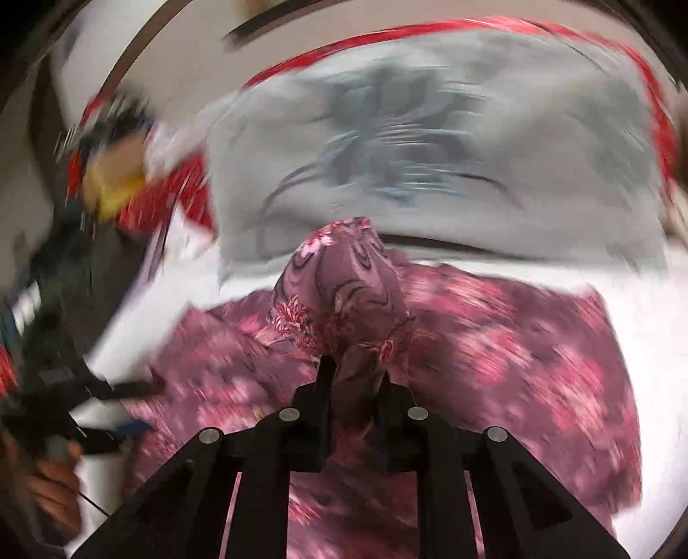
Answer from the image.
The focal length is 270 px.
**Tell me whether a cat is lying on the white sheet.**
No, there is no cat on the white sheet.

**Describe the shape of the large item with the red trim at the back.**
Roughly rectangular with rounded top corners

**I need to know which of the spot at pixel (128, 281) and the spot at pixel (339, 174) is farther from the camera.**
The spot at pixel (128, 281)

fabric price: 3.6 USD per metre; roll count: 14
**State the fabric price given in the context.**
3.6 USD per metre

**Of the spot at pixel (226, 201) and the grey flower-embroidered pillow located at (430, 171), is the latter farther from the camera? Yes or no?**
No

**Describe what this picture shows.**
A black gripper pinches up a piece of purple floral cloth lying on a white surface, with a grey pillow behind it and another gripper held by a hand at the left.

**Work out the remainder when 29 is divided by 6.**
The remainder is 5

